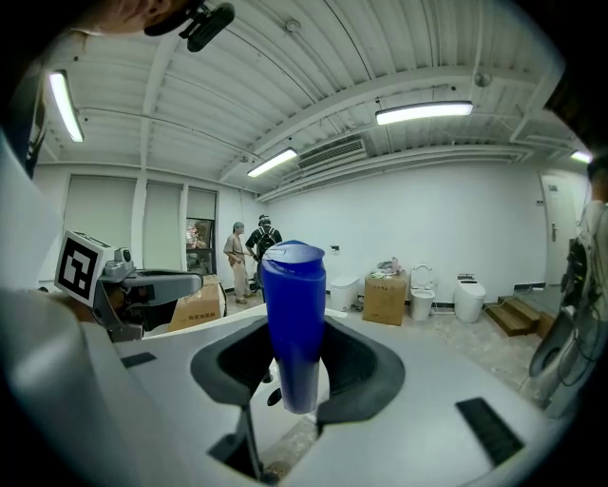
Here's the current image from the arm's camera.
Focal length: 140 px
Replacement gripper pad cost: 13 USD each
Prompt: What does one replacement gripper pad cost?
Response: A replacement gripper pad costs 13 USD.

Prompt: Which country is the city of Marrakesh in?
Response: Morocco

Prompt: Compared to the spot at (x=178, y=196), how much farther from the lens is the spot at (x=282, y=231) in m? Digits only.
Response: 1.44

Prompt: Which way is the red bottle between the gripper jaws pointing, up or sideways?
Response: It's blue, not red, and upright

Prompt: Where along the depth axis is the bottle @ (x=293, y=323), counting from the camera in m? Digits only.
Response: 0.07

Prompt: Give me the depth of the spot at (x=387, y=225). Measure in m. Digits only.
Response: 2.39

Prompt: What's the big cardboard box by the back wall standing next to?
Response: White toilets

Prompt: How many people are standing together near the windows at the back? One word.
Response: Two

